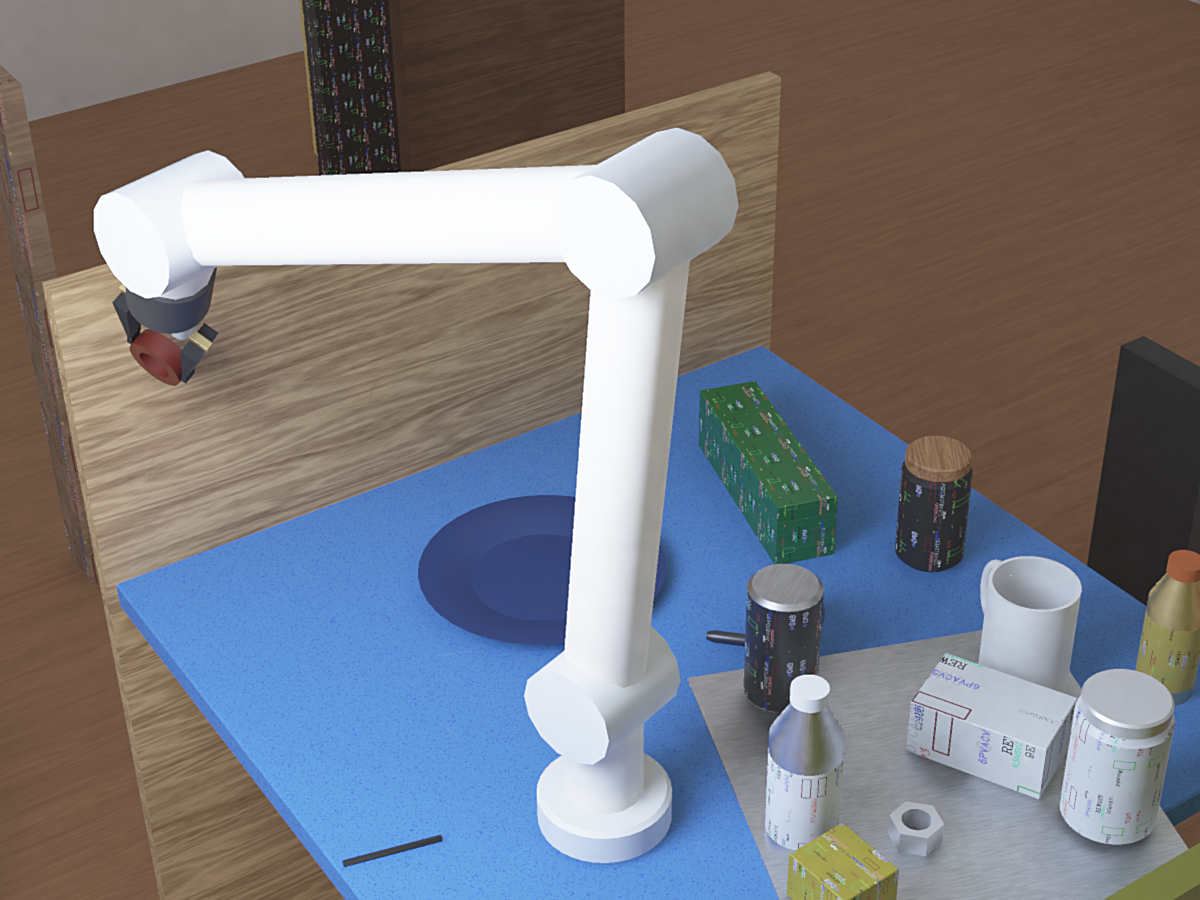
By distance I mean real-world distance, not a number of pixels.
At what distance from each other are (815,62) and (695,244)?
12.595ft

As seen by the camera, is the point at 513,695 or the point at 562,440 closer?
the point at 513,695

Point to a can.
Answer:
(781, 633)

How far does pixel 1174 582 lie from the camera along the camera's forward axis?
5.587 ft

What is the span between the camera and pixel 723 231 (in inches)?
52.04

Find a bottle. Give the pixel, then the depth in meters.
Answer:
(803, 769), 1.545 meters

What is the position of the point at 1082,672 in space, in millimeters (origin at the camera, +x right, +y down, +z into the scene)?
(437, 202, 1798)

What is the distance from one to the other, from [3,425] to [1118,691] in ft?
8.428

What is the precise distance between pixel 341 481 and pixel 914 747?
663mm

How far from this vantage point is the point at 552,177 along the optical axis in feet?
4.331

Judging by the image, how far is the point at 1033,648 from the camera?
1.719 metres

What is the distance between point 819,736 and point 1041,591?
0.341 metres

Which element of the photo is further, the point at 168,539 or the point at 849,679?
the point at 168,539

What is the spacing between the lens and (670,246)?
1.270 metres

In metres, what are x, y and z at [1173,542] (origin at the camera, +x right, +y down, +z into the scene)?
(0.863, 0.139, 2.987)

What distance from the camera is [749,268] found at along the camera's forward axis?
2.219 meters

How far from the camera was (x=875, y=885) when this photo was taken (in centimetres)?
152.2

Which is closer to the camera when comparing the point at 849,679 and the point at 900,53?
the point at 849,679

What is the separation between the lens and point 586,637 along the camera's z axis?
150.4 centimetres
